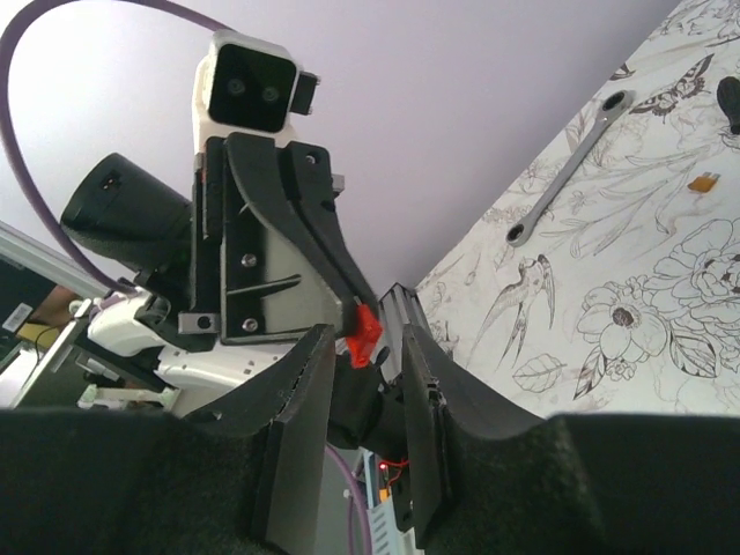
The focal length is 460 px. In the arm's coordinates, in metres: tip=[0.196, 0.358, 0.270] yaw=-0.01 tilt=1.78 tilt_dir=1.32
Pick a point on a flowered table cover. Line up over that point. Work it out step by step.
Flowered table cover: at (613, 312)
Where the gripper would land: (358, 336)
Error right in the image ≈ 0.038 m
Error up in the image ≈ 0.208 m
Image right, in the arm's axes = (cos(yaw), sin(yaw)) = (cos(-0.01), sin(-0.01)) = (1.000, -0.010)
Image up, in the arm's axes = (-sin(yaw), cos(yaw)) = (0.010, 1.000)
Move = error right * image right + error up * image up = 0.038 * (1.000, -0.010) + 0.208 * (0.010, 1.000) = (0.040, 0.208) m
Goal = tip + move = (0.196, 0.358) + (0.040, 0.208) = (0.236, 0.566) m
Distance to move = sqrt(0.040^2 + 0.208^2) = 0.212 m
Lined up to begin with (within 0.02 m)? 0.212 >= 0.02, so no
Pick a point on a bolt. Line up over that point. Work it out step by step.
Bolt: at (250, 324)
Where the gripper would land: (358, 336)
Error right in the image ≈ -0.057 m
Error up in the image ≈ 0.047 m
Image right, in the arm's axes = (cos(yaw), sin(yaw)) = (cos(-0.01), sin(-0.01)) = (1.000, -0.010)
Image up, in the arm's axes = (-sin(yaw), cos(yaw)) = (0.010, 1.000)
Move = error right * image right + error up * image up = -0.057 * (1.000, -0.010) + 0.047 * (0.010, 1.000) = (-0.057, 0.048) m
Goal = tip + move = (0.196, 0.358) + (-0.057, 0.048) = (0.139, 0.406) m
Distance to move = sqrt((-0.057)^2 + 0.048^2) = 0.075 m
Lined up to begin with (within 0.02 m)? 0.075 >= 0.02, so no
